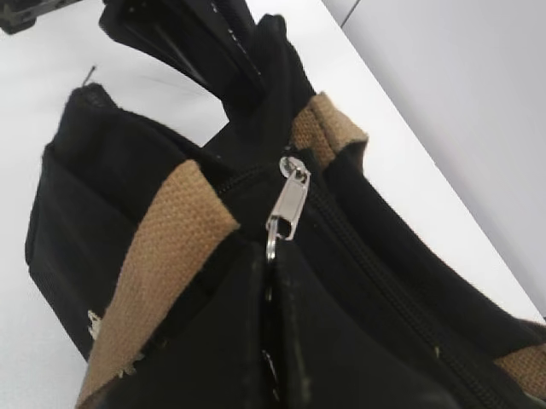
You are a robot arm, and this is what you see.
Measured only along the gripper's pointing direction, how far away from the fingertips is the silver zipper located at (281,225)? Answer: I'd say 13 millimeters.
